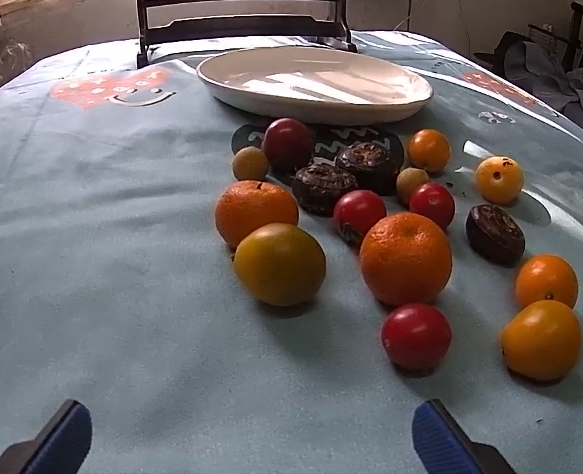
Q1. distance from camera to the spot at pixel <82, 206>, in centimeters?
A1. 24.5

Q2. How far away does the empty white plate seen at <315, 83> sit from the point where this was shot, in centimeters?
A2. 45.5

Q3. Give me the direct distance from the spot at pixel <494, 242> to the spot at pixel <490, 307>. Use centimeters.
A3. 4.3

